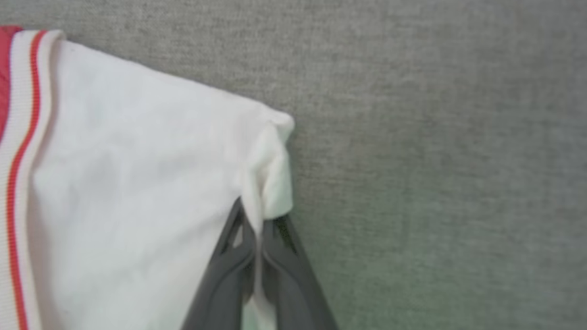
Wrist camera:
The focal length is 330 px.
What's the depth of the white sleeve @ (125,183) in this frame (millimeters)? 97 mm.
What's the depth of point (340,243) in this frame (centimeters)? 9.8 cm.
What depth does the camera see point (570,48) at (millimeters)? 105 mm.
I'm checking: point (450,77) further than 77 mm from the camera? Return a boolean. True
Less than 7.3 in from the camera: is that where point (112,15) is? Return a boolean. True
